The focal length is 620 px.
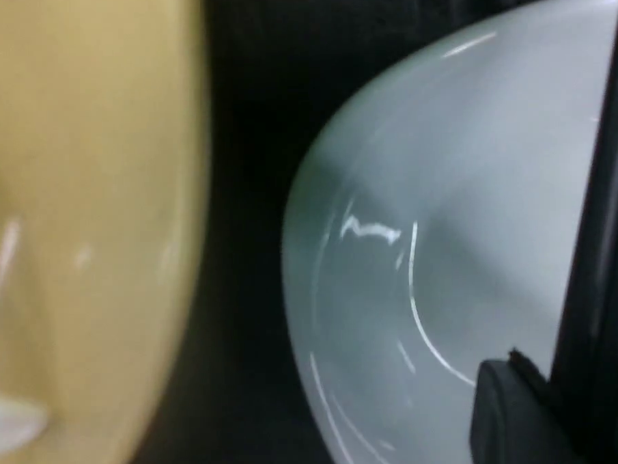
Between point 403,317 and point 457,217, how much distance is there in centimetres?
3.1

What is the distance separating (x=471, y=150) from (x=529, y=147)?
1.3 centimetres

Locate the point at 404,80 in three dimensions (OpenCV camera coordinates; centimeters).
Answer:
(2.1, -3.4, 13.8)

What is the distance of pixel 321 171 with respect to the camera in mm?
147

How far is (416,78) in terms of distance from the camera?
0.138 metres

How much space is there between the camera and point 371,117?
14.2 cm

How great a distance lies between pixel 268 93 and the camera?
0.143 m

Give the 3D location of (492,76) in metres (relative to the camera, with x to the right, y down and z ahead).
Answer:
(0.040, -0.034, 0.137)

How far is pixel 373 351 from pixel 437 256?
33 mm

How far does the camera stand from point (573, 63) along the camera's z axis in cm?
13.4

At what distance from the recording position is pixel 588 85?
0.446ft

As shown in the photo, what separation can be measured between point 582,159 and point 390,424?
8.7cm

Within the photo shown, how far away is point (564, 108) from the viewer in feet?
0.453

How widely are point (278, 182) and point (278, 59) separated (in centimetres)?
2.8

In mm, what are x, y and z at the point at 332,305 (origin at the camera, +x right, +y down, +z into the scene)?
(6, 19, 162)

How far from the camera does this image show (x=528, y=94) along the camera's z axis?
0.138 metres

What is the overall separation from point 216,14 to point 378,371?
0.099 metres

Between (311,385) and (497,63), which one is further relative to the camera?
(311,385)

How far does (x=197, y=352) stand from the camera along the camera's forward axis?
6.53 inches

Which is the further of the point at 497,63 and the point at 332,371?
the point at 332,371
